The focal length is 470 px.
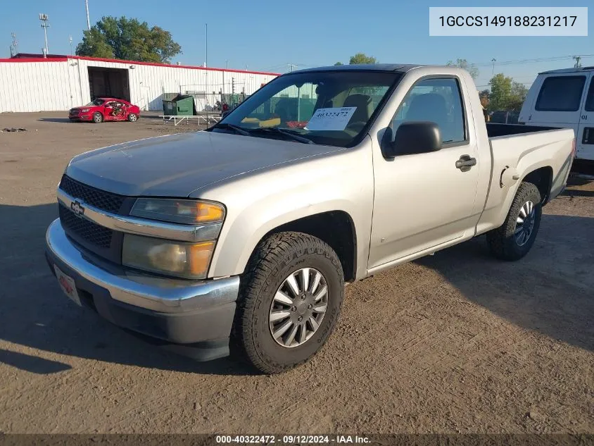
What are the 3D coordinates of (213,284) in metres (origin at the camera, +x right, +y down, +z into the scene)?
(-0.43, 0.31, 2.42)

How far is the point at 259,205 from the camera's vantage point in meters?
2.55

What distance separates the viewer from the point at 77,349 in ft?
10.5

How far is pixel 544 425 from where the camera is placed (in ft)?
8.31

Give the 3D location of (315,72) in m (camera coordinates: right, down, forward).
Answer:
(0.16, -1.29, 4.09)

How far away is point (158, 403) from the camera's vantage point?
2681 mm

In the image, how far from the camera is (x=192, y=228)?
2.35m

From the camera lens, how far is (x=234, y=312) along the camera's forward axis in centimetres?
253

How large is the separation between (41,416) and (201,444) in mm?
916

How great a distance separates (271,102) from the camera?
13.2ft

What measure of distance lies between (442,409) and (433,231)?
1511mm

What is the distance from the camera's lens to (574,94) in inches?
328

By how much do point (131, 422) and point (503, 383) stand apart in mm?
2181

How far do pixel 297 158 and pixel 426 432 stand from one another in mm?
1691

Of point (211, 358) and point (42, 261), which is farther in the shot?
point (42, 261)

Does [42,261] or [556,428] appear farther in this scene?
[42,261]

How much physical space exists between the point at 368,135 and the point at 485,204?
1628 mm

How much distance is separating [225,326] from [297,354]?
2.13 ft

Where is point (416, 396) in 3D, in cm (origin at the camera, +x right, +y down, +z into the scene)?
(70, 101, 277)

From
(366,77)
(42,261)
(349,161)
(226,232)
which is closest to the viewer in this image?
(226,232)

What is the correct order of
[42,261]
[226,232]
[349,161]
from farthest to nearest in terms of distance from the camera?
[42,261]
[349,161]
[226,232]

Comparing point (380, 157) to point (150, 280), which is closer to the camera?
point (150, 280)

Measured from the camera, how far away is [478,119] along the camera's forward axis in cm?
407
